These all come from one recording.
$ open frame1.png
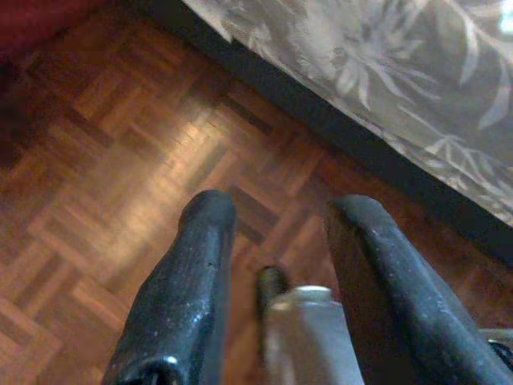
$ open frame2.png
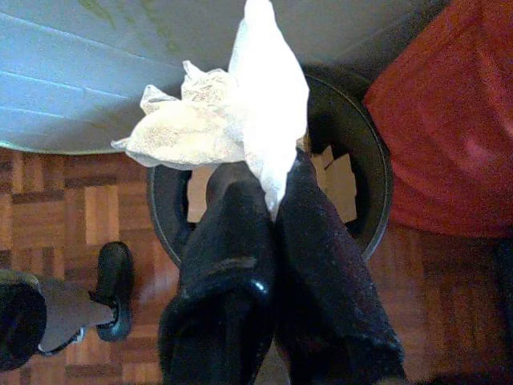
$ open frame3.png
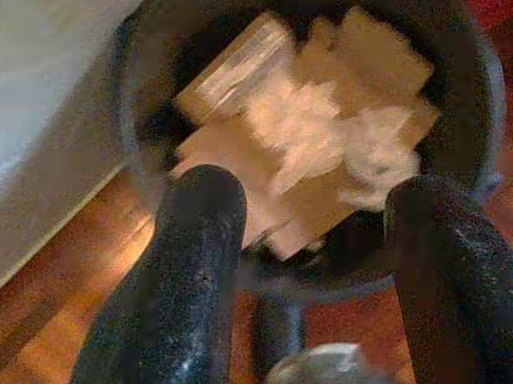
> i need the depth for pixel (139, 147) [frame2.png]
about 4.0 inches
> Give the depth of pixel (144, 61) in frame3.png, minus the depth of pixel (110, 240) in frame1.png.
-9.2 inches
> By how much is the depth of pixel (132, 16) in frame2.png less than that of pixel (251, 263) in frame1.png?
14.4 inches
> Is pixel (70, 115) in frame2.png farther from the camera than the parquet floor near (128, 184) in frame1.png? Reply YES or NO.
NO
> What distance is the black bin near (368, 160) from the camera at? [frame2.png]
about 15.6 inches
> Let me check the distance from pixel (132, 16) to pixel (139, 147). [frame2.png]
about 8.8 inches
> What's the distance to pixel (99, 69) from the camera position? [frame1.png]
about 25.8 inches
